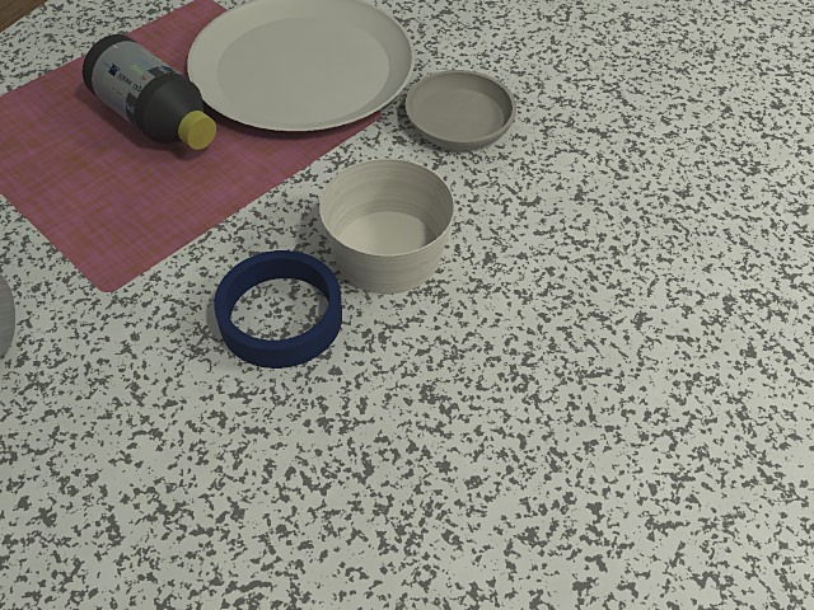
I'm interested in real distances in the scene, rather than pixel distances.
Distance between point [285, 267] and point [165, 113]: 18.1 cm
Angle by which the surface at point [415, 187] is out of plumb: 9 deg
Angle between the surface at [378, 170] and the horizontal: 82 deg
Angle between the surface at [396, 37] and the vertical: 57 deg
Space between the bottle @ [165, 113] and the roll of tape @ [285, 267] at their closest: 13.7 cm
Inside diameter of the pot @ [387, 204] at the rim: 10.0 cm
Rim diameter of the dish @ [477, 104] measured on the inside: 9.3 cm
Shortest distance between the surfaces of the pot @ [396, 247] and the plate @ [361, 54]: 9.4 cm
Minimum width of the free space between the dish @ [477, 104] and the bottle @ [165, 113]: 16.8 cm
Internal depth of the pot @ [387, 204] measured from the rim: 5.2 cm
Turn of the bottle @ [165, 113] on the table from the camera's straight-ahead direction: 48 deg
